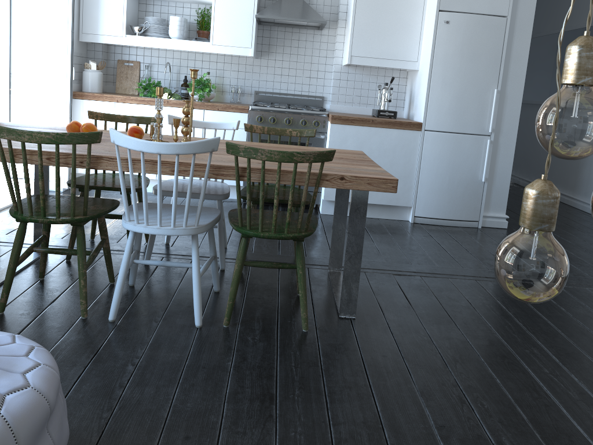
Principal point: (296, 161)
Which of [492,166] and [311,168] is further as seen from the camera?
[492,166]

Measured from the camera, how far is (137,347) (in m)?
2.02

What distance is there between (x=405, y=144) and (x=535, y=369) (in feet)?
8.07

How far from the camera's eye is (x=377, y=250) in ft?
11.8

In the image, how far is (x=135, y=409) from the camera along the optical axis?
164 centimetres

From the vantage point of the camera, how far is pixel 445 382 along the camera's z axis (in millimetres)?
1964

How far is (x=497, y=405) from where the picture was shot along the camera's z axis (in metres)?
1.84

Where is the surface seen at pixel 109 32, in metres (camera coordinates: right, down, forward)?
(-1.69, -1.16, 4.61)

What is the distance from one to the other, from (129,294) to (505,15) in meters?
3.60

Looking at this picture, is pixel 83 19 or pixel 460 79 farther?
pixel 83 19

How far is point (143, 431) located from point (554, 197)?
1.48m

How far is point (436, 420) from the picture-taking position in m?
1.72

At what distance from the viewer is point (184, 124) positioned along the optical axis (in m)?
2.74

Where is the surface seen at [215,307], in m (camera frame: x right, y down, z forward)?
(-0.39, 0.70, 2.45)

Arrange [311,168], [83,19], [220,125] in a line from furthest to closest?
[83,19]
[220,125]
[311,168]

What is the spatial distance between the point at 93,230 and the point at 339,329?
5.83ft

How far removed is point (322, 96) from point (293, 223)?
2.87 m

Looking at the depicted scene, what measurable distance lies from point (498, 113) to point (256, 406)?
3520 mm

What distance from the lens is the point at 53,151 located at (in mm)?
2162

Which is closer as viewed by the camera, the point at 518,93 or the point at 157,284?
the point at 157,284

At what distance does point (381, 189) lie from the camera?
7.28ft

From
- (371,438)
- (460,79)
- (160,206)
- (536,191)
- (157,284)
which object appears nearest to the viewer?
(536,191)

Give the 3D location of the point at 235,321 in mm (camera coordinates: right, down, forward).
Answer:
(-278, 728, 2318)
